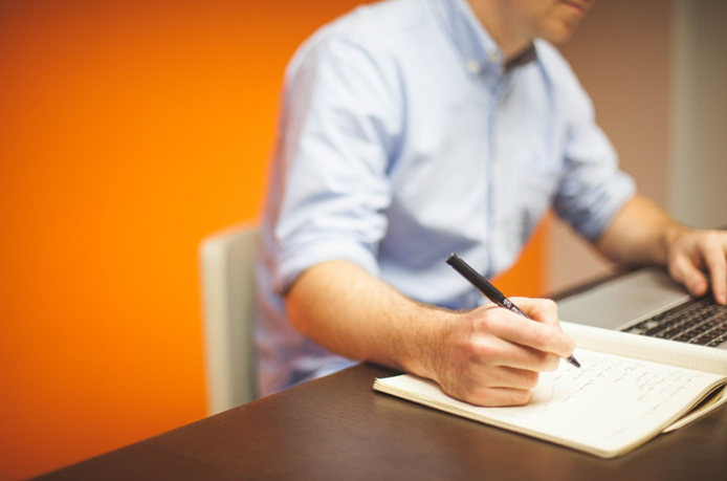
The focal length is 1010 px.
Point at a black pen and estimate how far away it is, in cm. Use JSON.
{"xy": [490, 291], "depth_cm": 83.3}
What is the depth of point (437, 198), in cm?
131.6
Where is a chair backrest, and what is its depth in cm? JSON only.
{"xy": [228, 316], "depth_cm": 125.8}
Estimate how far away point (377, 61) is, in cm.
123.9
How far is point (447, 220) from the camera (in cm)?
131.1
